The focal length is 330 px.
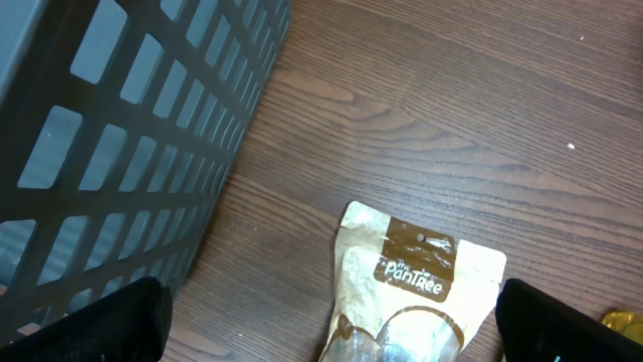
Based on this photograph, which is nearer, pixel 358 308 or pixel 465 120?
pixel 358 308

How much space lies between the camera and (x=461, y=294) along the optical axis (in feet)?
0.984

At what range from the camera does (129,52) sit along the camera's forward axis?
0.389 feet

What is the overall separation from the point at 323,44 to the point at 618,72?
11.73 inches

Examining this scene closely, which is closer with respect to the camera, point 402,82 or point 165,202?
point 165,202

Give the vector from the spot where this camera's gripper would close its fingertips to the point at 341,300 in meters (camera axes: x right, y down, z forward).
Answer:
(0.017, 0.073, 0.199)

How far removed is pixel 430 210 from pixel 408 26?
191 mm

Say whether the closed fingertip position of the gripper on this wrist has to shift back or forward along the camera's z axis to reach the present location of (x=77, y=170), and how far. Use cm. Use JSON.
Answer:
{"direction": "forward", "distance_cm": 2.2}

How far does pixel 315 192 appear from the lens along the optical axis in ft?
1.075

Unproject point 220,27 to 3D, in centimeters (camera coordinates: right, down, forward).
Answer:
(-5.6, -8.5, 17.9)

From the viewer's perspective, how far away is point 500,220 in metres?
0.318

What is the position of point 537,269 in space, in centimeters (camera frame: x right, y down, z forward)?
(20.7, 8.5, 31.3)

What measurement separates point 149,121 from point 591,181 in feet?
1.256

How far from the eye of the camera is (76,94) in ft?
0.340

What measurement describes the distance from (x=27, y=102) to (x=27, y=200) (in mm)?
33

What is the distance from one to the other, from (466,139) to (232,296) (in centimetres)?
28.1

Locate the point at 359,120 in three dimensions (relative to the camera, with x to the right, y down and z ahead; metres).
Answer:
(0.037, -0.063, 0.331)

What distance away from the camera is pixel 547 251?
0.314 m

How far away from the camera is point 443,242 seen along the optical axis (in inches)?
12.39

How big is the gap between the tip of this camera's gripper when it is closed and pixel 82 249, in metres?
0.109

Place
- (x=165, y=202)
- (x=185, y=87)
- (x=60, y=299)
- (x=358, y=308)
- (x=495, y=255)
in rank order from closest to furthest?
(x=60, y=299)
(x=185, y=87)
(x=165, y=202)
(x=358, y=308)
(x=495, y=255)

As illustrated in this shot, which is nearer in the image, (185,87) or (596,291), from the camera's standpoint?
(185,87)

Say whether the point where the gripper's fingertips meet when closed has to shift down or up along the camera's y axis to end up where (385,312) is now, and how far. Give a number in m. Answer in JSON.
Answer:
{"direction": "down", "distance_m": 0.086}

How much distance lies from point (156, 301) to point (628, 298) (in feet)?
1.338

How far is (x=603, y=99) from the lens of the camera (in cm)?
32.2

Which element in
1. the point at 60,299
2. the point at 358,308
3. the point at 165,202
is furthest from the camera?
the point at 358,308

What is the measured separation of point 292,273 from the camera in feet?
1.060
